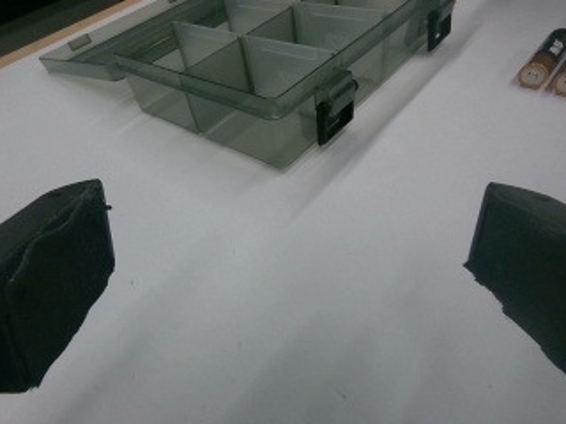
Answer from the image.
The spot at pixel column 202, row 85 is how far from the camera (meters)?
0.188
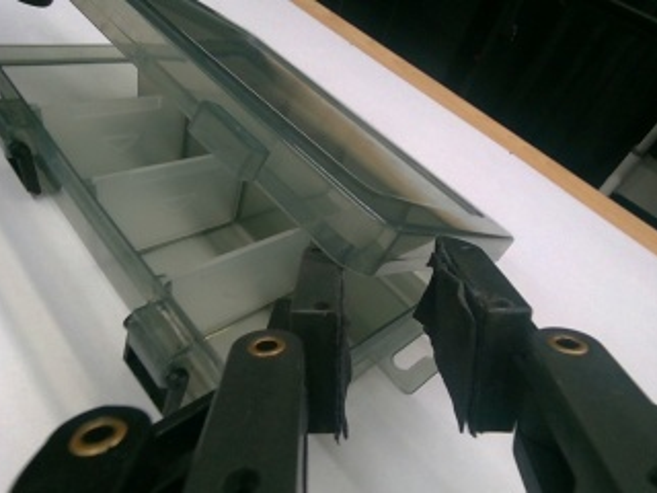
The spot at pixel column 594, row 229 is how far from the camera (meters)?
0.320
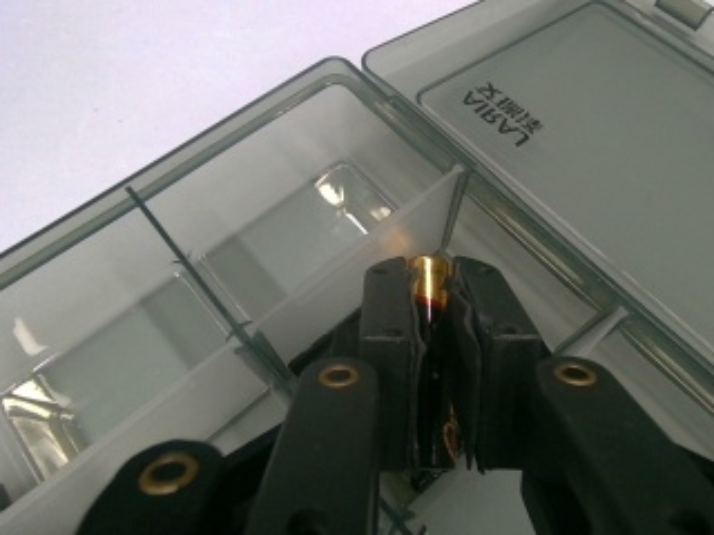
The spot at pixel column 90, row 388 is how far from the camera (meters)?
0.139
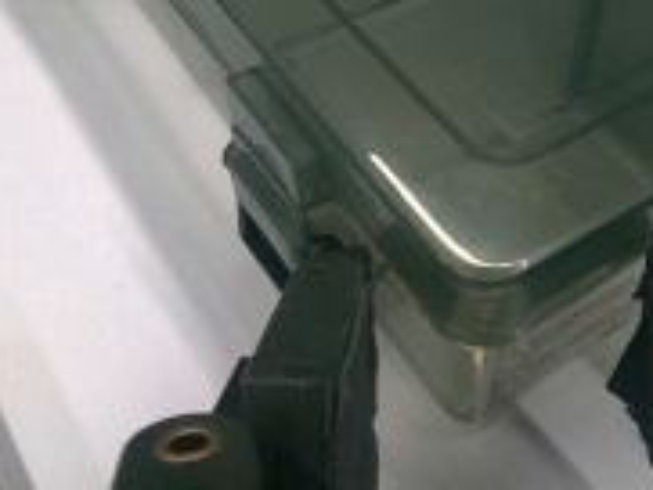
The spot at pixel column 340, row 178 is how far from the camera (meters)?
0.097
